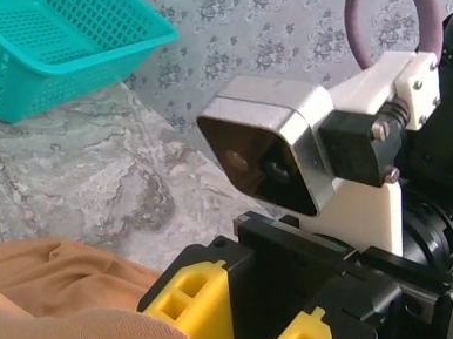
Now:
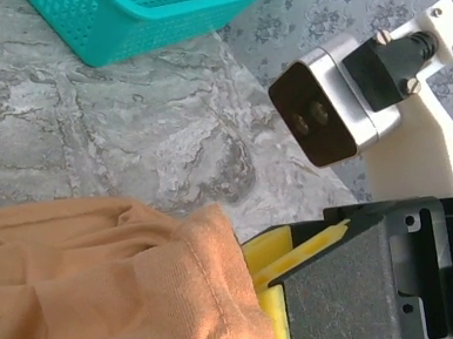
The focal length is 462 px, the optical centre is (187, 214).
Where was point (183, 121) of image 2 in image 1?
[101, 163]
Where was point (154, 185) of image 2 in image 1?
[80, 223]
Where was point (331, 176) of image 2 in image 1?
[244, 197]
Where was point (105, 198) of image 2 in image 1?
[34, 239]
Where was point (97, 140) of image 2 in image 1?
[21, 188]
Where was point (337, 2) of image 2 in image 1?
[225, 46]
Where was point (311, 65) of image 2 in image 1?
moved
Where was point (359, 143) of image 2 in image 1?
moved
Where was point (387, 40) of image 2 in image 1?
moved
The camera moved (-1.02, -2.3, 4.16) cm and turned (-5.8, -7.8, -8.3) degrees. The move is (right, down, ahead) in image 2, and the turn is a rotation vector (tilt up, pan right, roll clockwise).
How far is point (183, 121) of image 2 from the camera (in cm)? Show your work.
Same point in image 1: (101, 163)
Lens distortion: small
With the camera's turn undone = (101, 163) rotated by (5.8, 7.8, 8.3) degrees = (175, 109)
Parallax in y = 109 - 121 = -12 px
Pixels from centre = 109 - 214 = -105 px
Depth = (focal length * move down - pixels from centre * move ahead) / parallax = (462 * (-2.3) - (-105) * 4.16) / (-12) = (-1062.6 - (-436.8)) / (-12) = -625.8 / (-12) = 52.1 cm
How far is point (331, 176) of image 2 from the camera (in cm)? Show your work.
Same point in image 1: (244, 197)
Lens distortion: small
With the camera's turn undone = (244, 197) rotated by (5.8, 7.8, 8.3) degrees = (315, 162)
Parallax in x = 315 - 331 = -16 px
Pixels from centre = 315 - 187 = 128 px
Depth = (focal length * move right - pixels from centre * move ahead) / parallax = (462 * (-1.02) - 128 * 4.16) / (-16) = (-471.24 - 532.48) / (-16) = -1003.72 / (-16) = 62.7 cm
